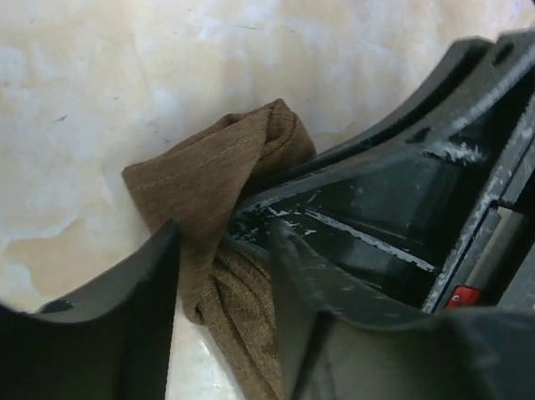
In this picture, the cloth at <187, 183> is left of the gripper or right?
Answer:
The answer is left.
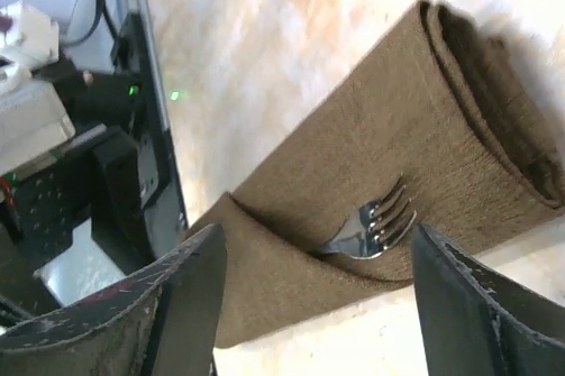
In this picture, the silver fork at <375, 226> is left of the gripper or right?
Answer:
The answer is right.
